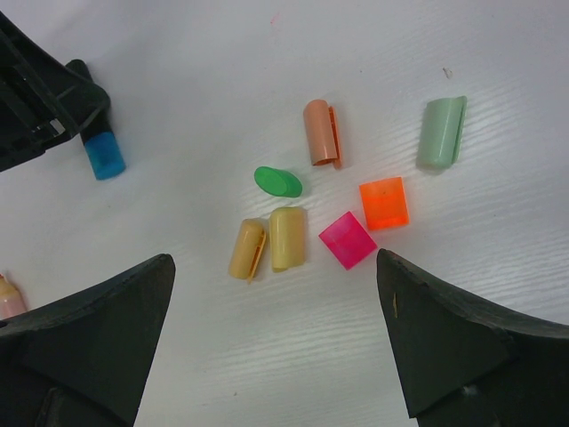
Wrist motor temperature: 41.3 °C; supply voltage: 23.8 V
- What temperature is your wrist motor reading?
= 41.3 °C
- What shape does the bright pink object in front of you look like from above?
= A square, turned like a diamond
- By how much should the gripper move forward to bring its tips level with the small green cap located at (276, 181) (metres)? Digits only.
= 0.078
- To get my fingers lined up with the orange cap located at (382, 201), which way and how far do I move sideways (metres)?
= right: 0.066
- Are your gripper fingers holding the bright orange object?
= No, it's on the table
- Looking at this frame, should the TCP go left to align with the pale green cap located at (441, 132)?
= no
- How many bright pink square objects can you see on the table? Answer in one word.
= One
